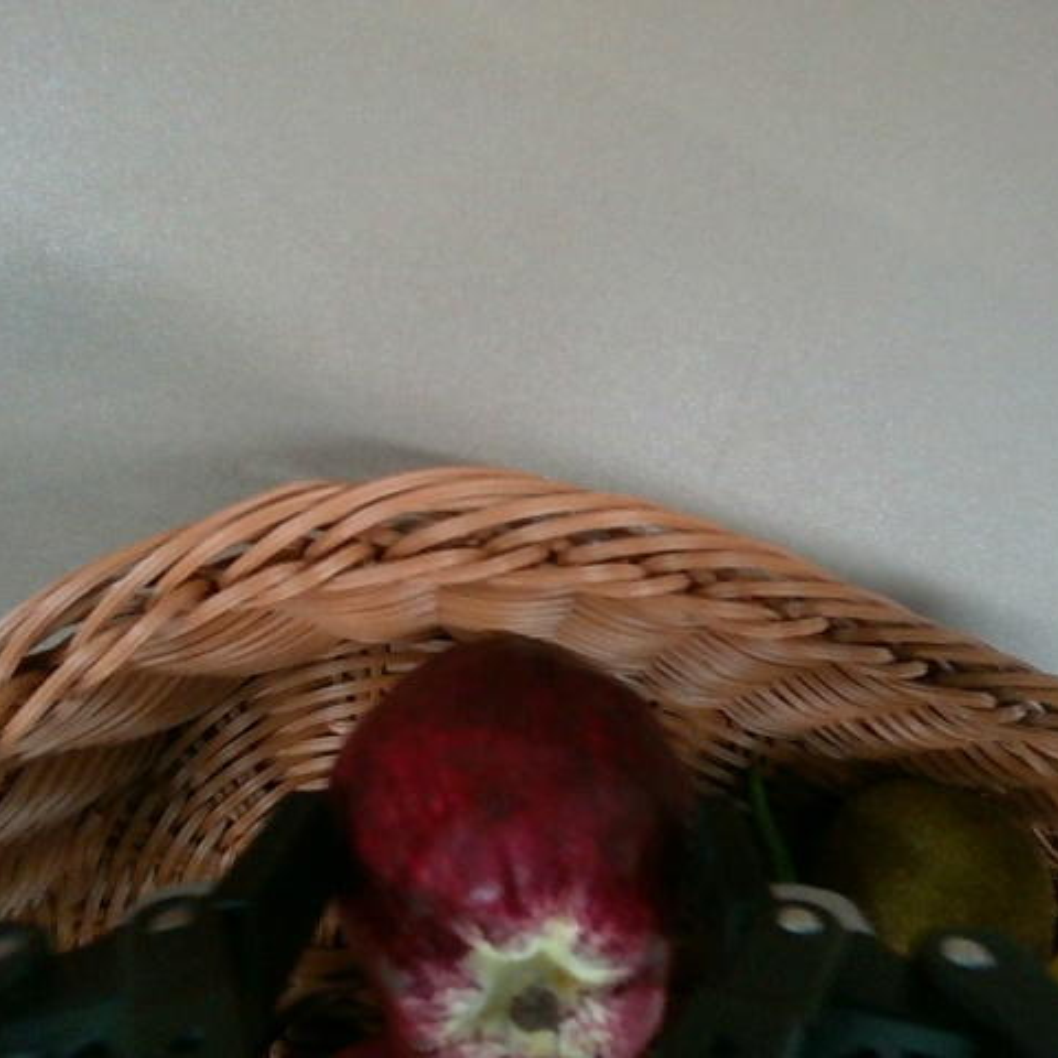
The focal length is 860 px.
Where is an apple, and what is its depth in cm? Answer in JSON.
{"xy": [508, 834], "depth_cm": 13.2}
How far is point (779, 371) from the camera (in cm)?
21.0
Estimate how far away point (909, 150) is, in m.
0.207
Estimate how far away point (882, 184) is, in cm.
20.7
